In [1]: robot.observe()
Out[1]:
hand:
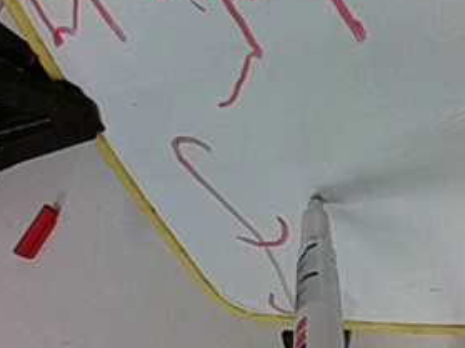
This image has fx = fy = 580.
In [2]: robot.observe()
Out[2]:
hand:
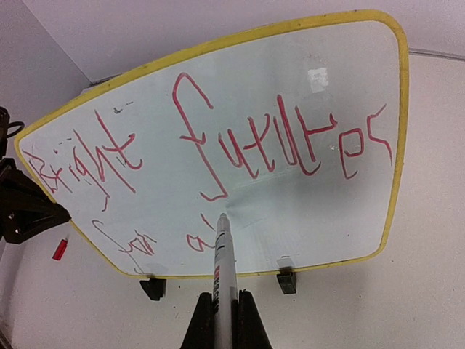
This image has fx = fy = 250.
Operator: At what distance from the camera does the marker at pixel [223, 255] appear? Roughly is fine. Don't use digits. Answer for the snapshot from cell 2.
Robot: Twelve centimetres.
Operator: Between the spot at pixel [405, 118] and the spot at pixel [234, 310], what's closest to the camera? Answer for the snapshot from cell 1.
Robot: The spot at pixel [405, 118].
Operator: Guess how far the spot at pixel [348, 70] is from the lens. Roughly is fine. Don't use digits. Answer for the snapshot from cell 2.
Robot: Eleven centimetres.
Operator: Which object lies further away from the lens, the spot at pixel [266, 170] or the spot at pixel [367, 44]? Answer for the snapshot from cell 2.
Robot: The spot at pixel [266, 170].
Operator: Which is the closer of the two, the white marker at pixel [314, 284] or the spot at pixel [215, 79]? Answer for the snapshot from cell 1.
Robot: The white marker at pixel [314, 284].
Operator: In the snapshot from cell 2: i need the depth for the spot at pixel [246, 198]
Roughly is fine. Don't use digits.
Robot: Seventeen centimetres.
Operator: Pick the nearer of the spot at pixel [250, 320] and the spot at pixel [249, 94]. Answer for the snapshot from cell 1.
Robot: The spot at pixel [249, 94].
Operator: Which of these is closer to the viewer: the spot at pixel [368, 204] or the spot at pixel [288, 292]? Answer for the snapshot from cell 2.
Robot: The spot at pixel [368, 204].
